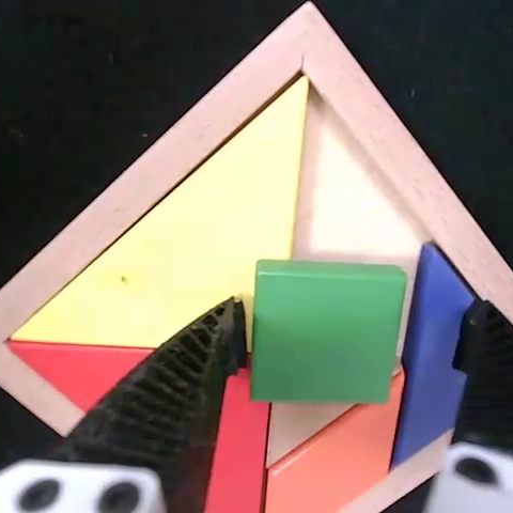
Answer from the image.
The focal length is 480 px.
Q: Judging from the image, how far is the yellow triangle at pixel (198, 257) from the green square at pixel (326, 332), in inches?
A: Roughly 1.5in.
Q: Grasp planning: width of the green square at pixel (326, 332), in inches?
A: Roughly 1.4in.
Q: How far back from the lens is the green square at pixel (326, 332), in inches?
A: Roughly 4.6in.
